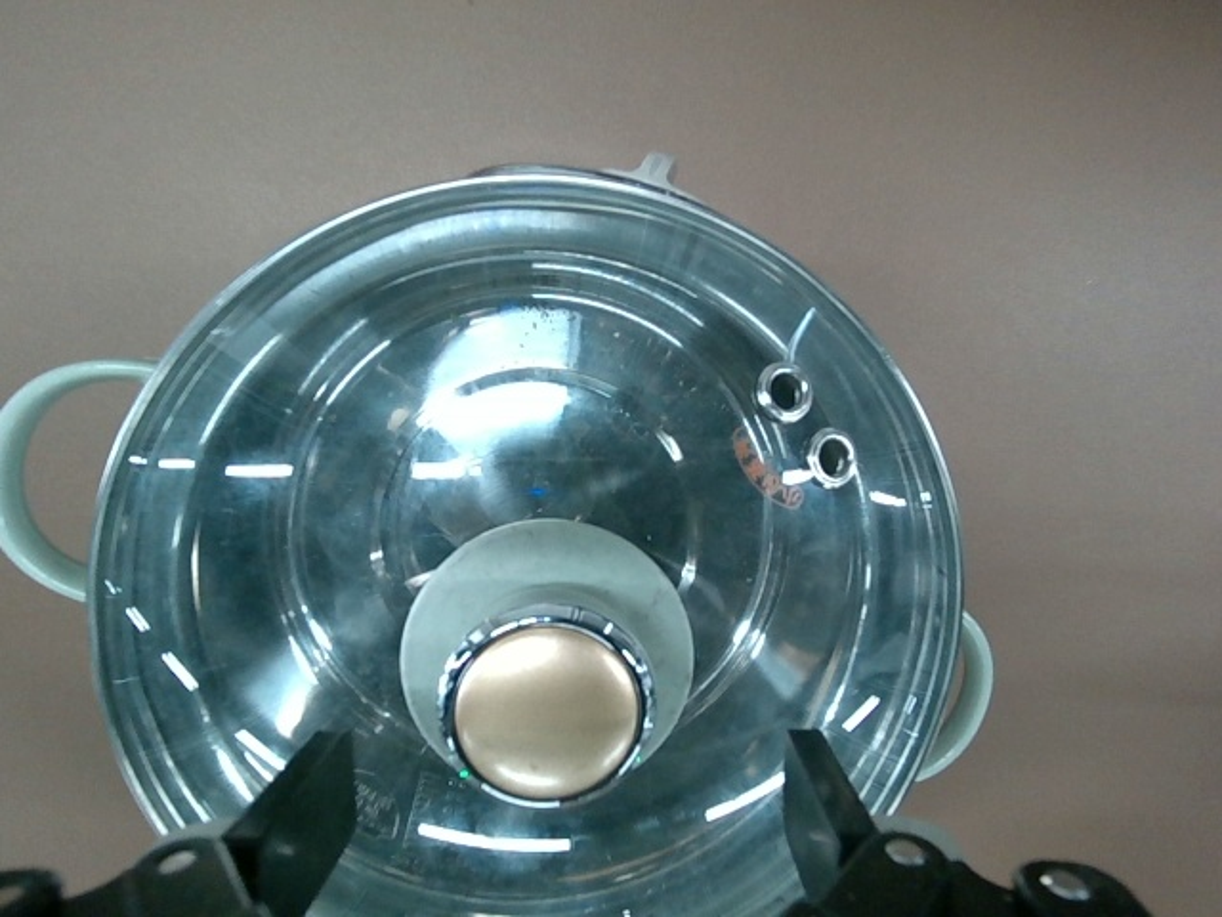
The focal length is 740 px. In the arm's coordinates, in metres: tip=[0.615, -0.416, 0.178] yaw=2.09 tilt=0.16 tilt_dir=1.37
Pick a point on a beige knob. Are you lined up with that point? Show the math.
Beige knob: at (548, 713)
Where the gripper would land: (570, 746)
Gap right in the image: about -0.005 m
Gap up in the image: about 0.014 m
Image right, in the arm's axes = (cos(yaw), sin(yaw)) = (cos(2.09), sin(2.09)) = (-0.496, 0.868)
Image up, in the arm's axes = (-sin(yaw), cos(yaw)) = (-0.868, -0.496)
Move = gap right * image right + gap up * image up = -0.005 * (-0.496, 0.868) + 0.014 * (-0.868, -0.496) = (-0.010, -0.011) m
Goal = tip + move = (0.615, -0.416) + (-0.010, -0.011) = (0.605, -0.427) m
Distance to move = sqrt((-0.010)^2 + (-0.011)^2) = 0.015 m
Lined up (within 0.02 m)? 0.015 < 0.02, so yes
